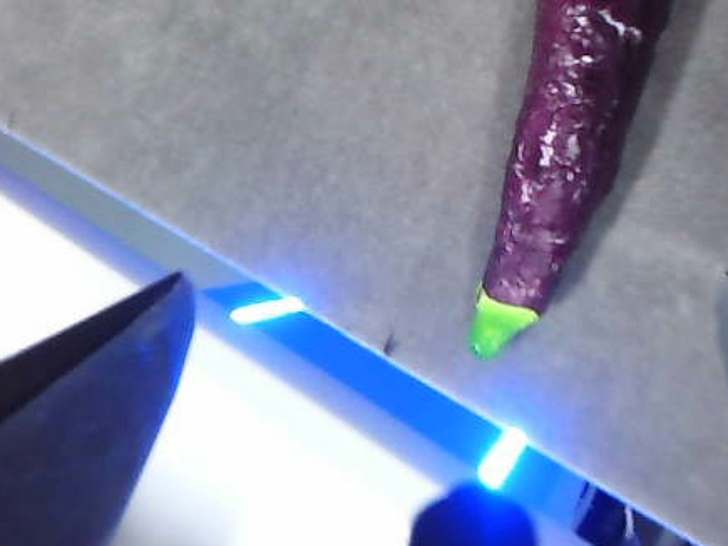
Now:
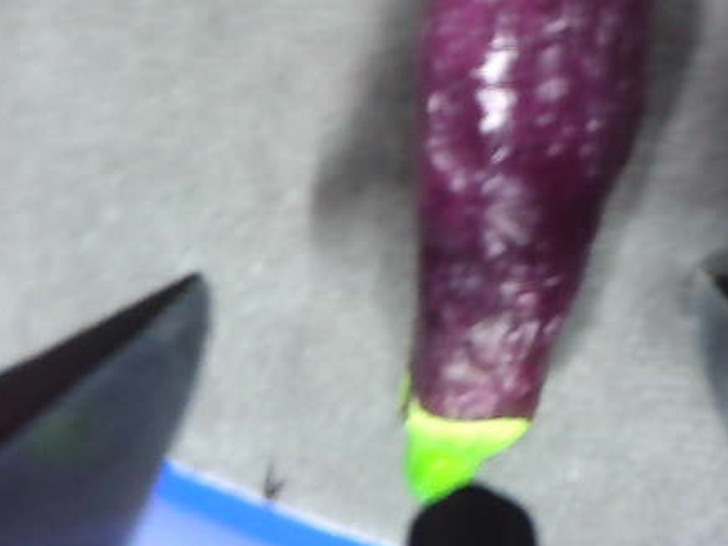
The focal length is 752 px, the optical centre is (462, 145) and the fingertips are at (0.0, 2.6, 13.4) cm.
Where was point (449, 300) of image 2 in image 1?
[510, 242]
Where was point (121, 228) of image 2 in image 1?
[336, 186]
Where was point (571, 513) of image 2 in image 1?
[553, 385]
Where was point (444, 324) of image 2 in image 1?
[506, 253]
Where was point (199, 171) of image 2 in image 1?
[387, 163]
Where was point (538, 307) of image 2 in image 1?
[551, 253]
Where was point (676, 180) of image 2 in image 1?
[635, 210]
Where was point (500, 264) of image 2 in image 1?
[537, 228]
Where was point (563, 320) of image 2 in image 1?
[563, 264]
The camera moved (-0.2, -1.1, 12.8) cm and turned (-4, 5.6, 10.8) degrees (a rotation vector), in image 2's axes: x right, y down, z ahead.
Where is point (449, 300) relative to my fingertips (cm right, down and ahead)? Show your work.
In image 1: (510, 242)
Lens distortion: small
Corrected for the turn = (510, 242) rotated by (4, -5.6, -10.8) degrees = (449, 185)
Disparity in y = 185 - 300 = -115 px
Pixels from centre = 185 - 145 = 40 px
Depth = (focal length * move down - pixels from centre * move ahead) / disparity = (752 * (-1.1) - 40 * 12.8) / (-115) = (-827.2 - 512) / (-115) = -1339.2 / (-115) = 11.6 cm
Right of the camera = (x - centre x) * depth / focal length = (449 - 462) * 11.6 / 752 = -0.2 cm
Down from the camera = (y - centre y) * depth / focal length = (300 - 145) * 11.6 / 752 = 2.4 cm
From the fingertips = (right, down, depth) - fingertips = (-0.2, 2.4, 11.6) - (0.0, 2.6, 13.4) = (-0.2, -0.2, -1.8) cm
Would the fingertips close on that exact spot? yes
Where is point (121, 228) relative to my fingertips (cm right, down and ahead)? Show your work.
In image 1: (336, 186)
Lens distortion: small
Corrected for the turn = (336, 186) rotated by (4, -5.6, -10.8) degrees = (265, 164)
Disparity in x = 265 - 121 = 144 px
Pixels from centre = 265 - 462 = -197 px
Depth = (focal length * move right - pixels from centre * move ahead) / disparity = (752 * (-0.2) - (-197) * 12.8) / 144 = (-150.4 - (-2521.6)) / 144 = 2371.2 / 144 = 16.5 cm
Right of the camera = (x - centre x) * depth / focal length = (121 - 462) * 16.5 / 752 = -7.5 cm
Down from the camera = (y - centre y) * depth / focal length = (228 - 145) * 16.5 / 752 = 1.8 cm
From the fingertips = (right, down, depth) - fingertips = (-7.5, 1.8, 16.5) - (0.0, 2.6, 13.4) = (-7.5, -0.8, 3.1) cm
Would the fingertips close on that exact spot? no
